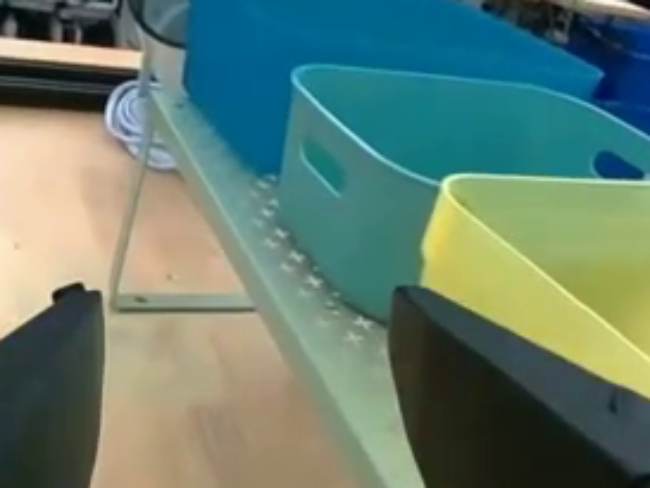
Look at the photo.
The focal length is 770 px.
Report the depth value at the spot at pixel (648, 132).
328.1 centimetres
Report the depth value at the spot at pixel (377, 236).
25.7 centimetres
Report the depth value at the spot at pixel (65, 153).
60.2 centimetres
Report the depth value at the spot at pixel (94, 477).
34.9 centimetres
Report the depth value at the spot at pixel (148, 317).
45.9 centimetres
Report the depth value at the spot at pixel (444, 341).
9.3 centimetres
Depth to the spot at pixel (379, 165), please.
24.7 centimetres
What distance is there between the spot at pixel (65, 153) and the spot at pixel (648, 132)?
307.0 centimetres
